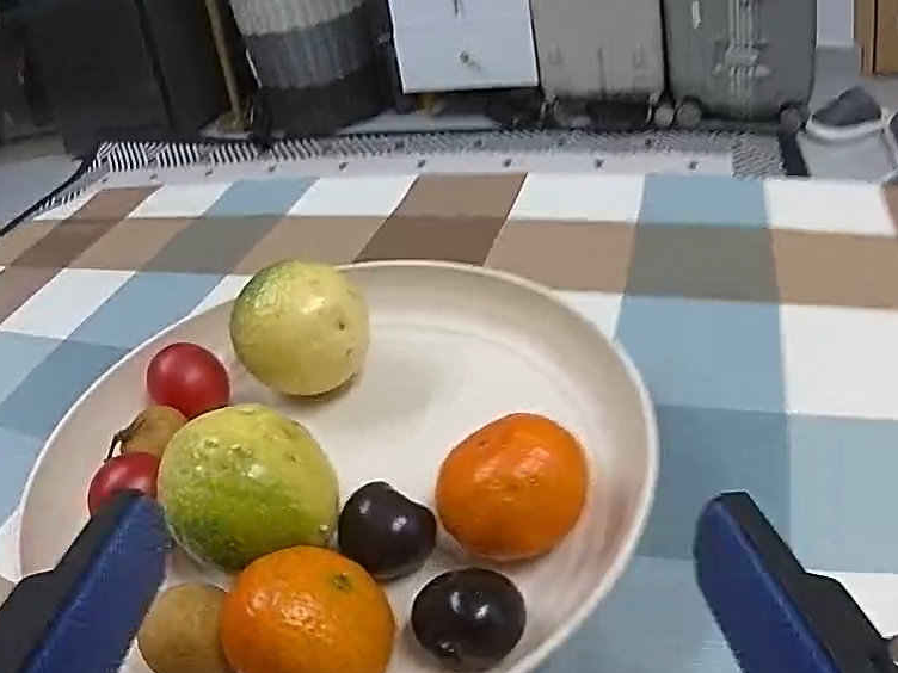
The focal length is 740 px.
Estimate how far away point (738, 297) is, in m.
0.278
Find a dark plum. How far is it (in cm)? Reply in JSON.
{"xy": [388, 530], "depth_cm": 18.2}
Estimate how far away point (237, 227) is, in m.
0.410
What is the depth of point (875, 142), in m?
1.374
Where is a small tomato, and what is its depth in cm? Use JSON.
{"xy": [189, 377], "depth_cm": 24.8}
